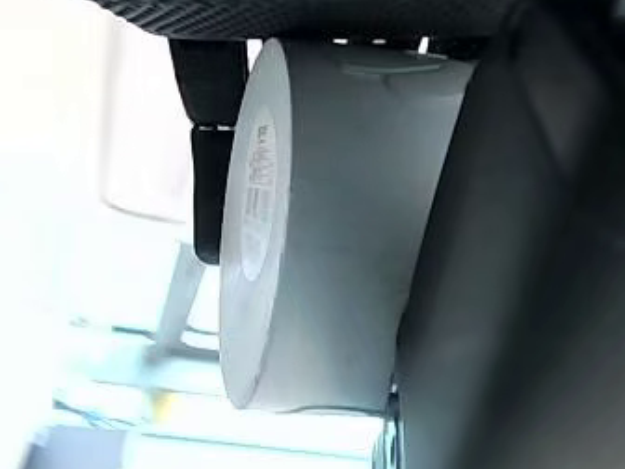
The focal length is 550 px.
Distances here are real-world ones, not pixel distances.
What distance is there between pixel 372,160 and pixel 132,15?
Around 1.7 in
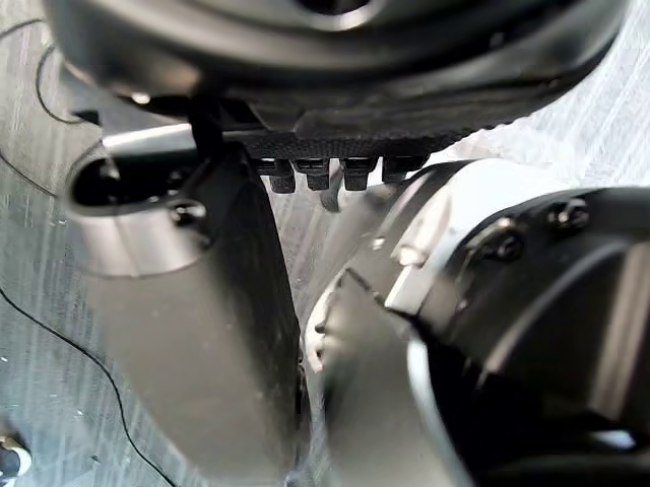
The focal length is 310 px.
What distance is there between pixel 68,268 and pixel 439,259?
Around 35.0 in
